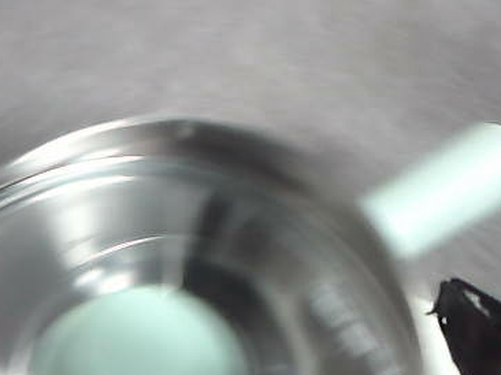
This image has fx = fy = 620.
Lining my fingers up with the lid at <10, 275> takes a sideways move of 6.5 cm left.
The axial distance from the jaws to the lid at <10, 275> is 6.9 cm.
